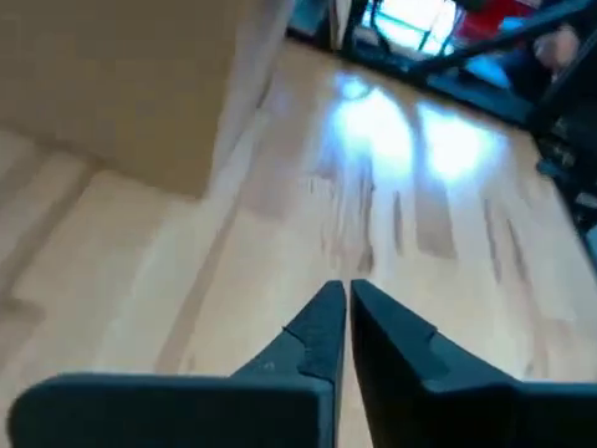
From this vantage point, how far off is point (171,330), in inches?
roughly 9.9 in
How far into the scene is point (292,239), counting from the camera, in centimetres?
roughly 33.5 cm
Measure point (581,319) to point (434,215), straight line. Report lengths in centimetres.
roughly 16.9 cm
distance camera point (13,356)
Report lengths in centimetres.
roughly 21.5 cm
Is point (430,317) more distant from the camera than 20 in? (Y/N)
N
